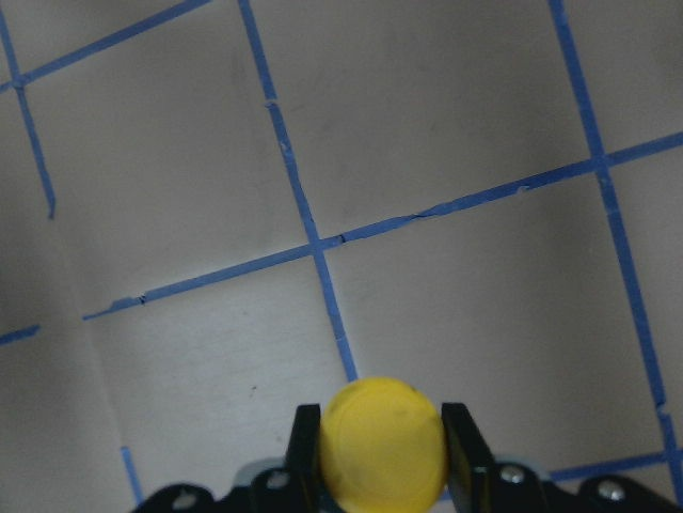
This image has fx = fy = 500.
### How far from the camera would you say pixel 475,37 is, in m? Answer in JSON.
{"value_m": 0.394}

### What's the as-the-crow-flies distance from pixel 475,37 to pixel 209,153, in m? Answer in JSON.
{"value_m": 0.246}

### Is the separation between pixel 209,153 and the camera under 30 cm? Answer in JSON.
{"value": false}

